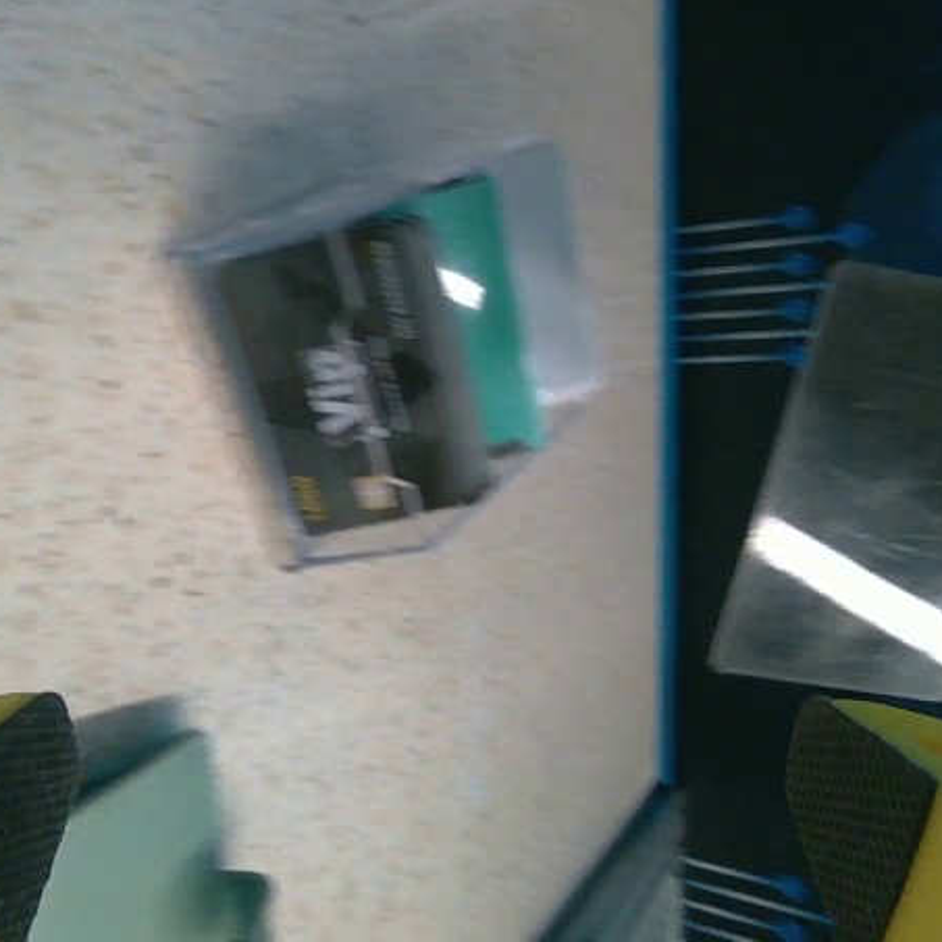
Q1. Could you tell me how far to the left or right the grey card at pixel (x=878, y=464) is from the fingers? A rough figure will do. Spell it out.
A1. Right nine centimetres.

Q2. How far ahead, along the approach direction, is the grey card at pixel (x=878, y=464) from the gripper fingers? A rough figure will do. Spell it out.
A2. Seven centimetres.

